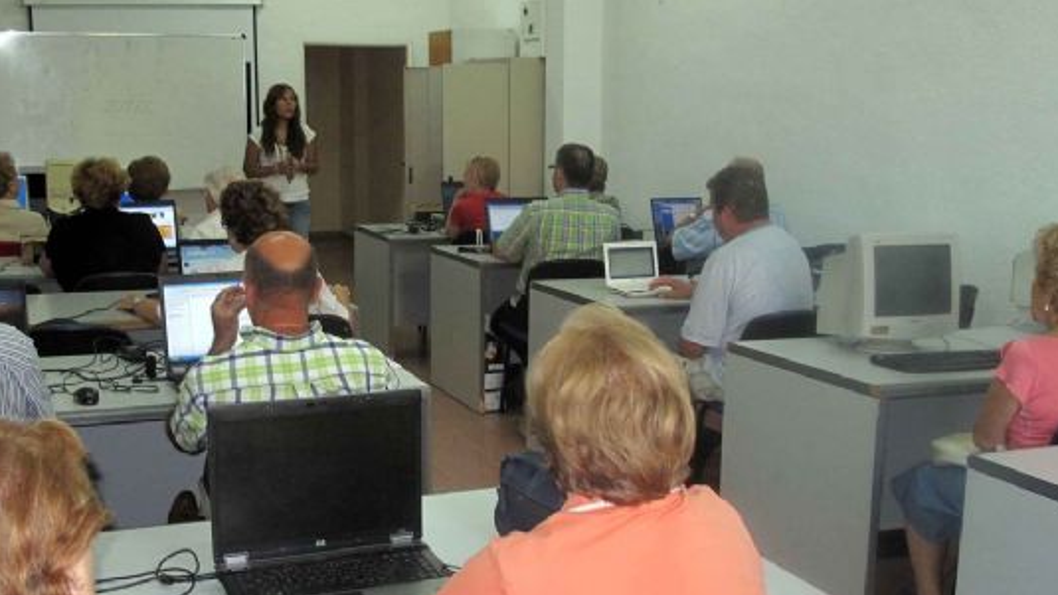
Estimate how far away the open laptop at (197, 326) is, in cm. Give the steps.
Edge pixels: (177, 275), (177, 381)
True size: about 32.6 cm
Apparent size = 381 - 275 = 106 px
Focal length: about 1230 px
Depth = focal length * true size / apparent size = 1230 * 32.6 / 106 = 378.3 cm
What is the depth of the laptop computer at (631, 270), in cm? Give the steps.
Edge pixels: (603, 266), (658, 266)
True size: about 24.6 cm
Apparent size = 658 - 603 = 55 px
Depth = focal length * true size / apparent size = 1230 * 24.6 / 55 = 550.1 cm
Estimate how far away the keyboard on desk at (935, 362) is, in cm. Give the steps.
Edge pixels: (871, 363), (1000, 359)
True size: about 38.8 cm
Apparent size = sqrt((1000 - 871)^2 + (363 - 359)^2) = 129 px
Depth = focal length * true size / apparent size = 1230 * 38.8 / 129 = 370.0 cm
